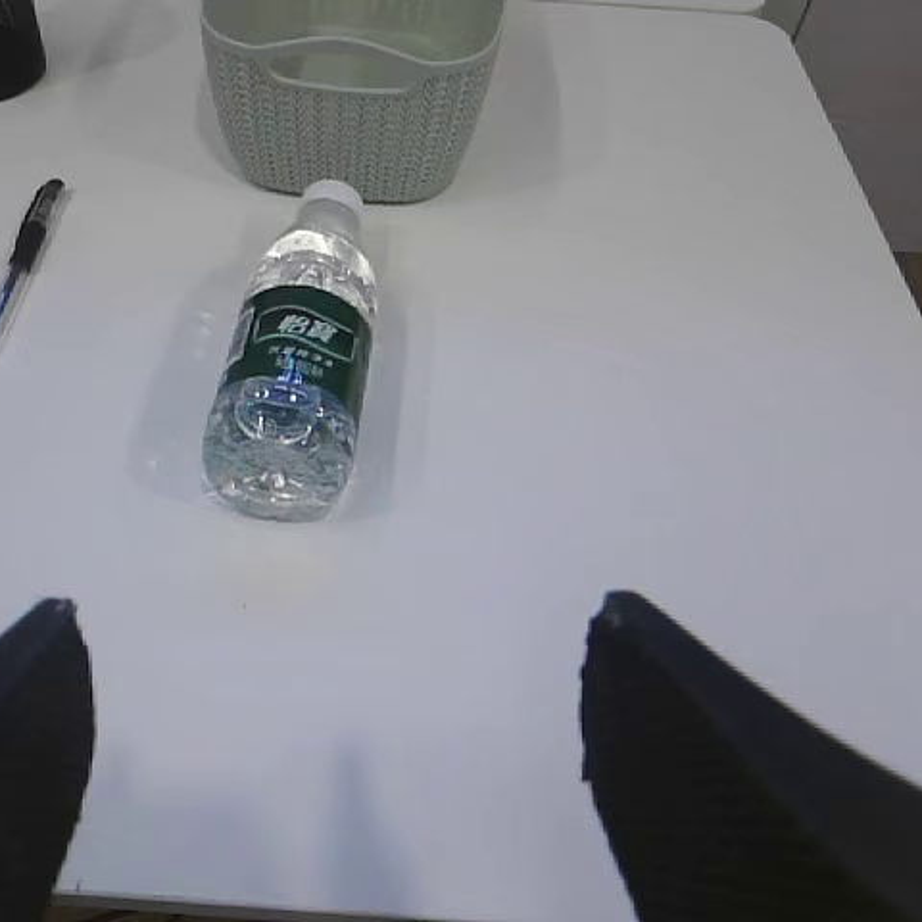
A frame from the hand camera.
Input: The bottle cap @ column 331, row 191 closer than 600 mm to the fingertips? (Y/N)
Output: Y
